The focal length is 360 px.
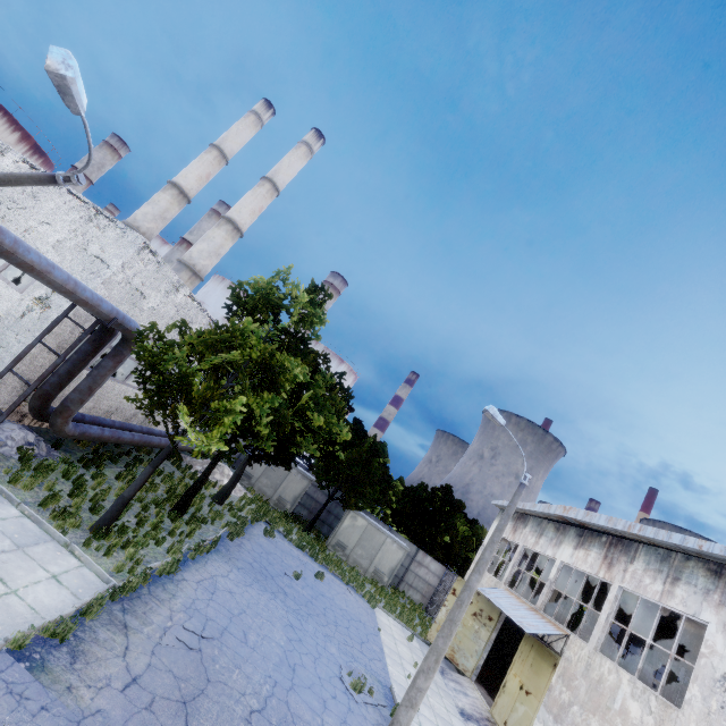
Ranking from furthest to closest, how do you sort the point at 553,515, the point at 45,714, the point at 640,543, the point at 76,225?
the point at 553,515
the point at 640,543
the point at 76,225
the point at 45,714

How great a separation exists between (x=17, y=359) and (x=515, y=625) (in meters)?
31.9

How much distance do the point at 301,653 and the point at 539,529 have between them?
16281mm

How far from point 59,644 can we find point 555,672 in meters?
17.5

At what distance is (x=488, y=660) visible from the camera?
25031 millimetres

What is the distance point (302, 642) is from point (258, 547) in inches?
255

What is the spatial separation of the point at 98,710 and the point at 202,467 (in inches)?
743

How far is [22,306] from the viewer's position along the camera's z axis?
12.5 meters

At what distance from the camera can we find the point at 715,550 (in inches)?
453

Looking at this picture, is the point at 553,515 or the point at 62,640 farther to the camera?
the point at 553,515

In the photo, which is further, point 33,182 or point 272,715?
point 272,715

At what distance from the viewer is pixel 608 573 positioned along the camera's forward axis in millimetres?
15461

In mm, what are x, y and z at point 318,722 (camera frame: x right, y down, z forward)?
(-1142, 9149, 9250)

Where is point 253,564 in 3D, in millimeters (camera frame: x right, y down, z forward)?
(-4738, 8715, 15711)

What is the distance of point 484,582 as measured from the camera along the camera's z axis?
936 inches

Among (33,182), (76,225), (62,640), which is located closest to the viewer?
(62,640)

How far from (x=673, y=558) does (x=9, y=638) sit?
742 inches

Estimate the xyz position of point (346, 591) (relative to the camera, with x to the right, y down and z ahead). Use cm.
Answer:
(-95, 1315, 2089)

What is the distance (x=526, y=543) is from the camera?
72.6 feet

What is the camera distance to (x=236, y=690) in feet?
27.6

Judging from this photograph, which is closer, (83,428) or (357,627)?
(83,428)

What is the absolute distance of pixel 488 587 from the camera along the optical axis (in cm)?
2309

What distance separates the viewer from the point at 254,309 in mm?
11750
